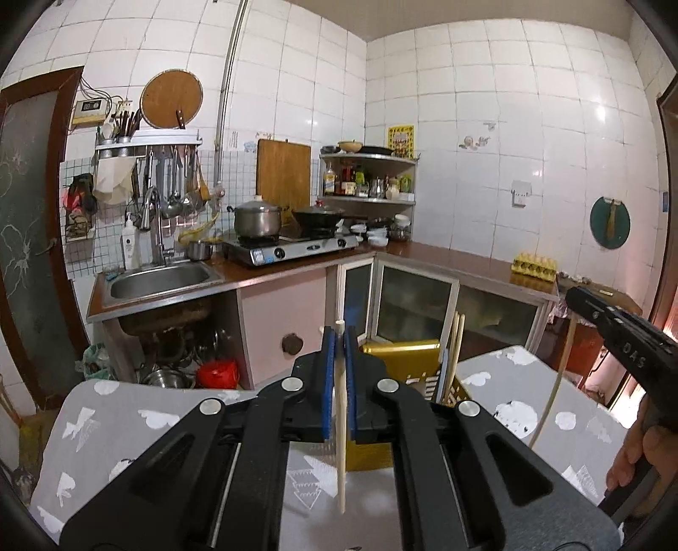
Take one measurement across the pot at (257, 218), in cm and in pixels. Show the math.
Physical size ≈ 22.7 cm
Edge pixels: (234, 218), (280, 214)
Size in the image = √((280 − 234)² + (218 − 214)²) = 46 px
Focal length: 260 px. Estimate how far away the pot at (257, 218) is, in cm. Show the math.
Distance from the camera = focal length × physical size / size in the image = 260 × 22.7 / 46 = 128.3 cm
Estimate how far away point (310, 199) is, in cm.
190.2
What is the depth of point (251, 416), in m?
0.06
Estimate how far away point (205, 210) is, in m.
1.31
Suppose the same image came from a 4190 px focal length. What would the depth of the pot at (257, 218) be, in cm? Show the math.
Distance from the camera = focal length × physical size / size in the image = 4190 × 22.7 / 46 = 2067.7 cm
